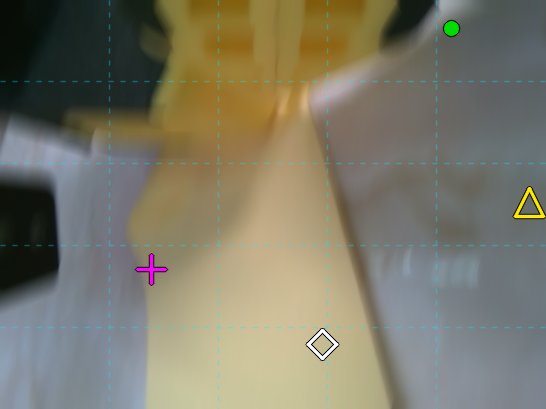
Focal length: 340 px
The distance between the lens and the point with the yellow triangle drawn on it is 7 centimeters.
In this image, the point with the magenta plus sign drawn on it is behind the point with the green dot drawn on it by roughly 6 centimeters.
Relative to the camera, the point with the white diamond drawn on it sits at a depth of 9 centimeters.
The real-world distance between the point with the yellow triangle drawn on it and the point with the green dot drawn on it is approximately 5 centimeters.
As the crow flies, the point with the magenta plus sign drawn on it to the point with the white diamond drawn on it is 8 centimeters.
